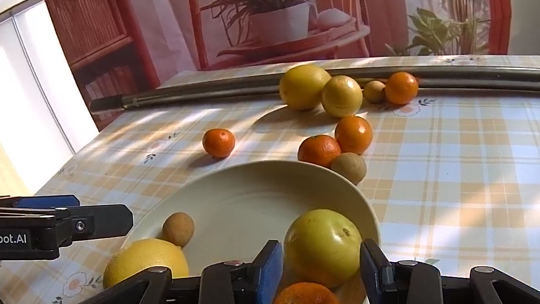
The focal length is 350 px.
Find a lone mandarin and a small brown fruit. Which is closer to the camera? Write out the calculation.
Lone mandarin: pixel (219, 143), depth ≈ 34.4 cm
Small brown fruit: pixel (178, 229), depth ≈ 24.4 cm
Comparison: 24.4 < 34.4
Closer: small brown fruit
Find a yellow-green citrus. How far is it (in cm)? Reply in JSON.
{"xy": [323, 246], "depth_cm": 18.2}
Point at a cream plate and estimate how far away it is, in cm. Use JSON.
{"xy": [244, 194], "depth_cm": 28.2}
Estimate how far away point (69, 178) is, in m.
0.40
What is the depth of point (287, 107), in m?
0.43
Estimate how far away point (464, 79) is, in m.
0.37
